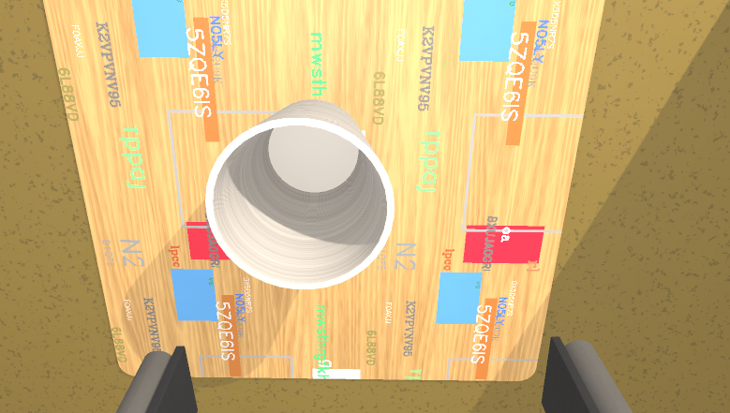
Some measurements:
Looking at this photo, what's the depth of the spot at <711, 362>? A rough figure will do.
Approx. 36cm
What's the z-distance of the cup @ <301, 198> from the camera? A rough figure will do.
Approx. 29cm
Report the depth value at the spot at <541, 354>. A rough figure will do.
Approx. 36cm
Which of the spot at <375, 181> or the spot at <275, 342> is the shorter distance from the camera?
The spot at <375, 181>
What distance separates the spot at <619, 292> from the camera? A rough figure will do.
Approx. 34cm
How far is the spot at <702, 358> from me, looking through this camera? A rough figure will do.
Approx. 36cm
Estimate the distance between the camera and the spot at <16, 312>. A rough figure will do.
Approx. 34cm
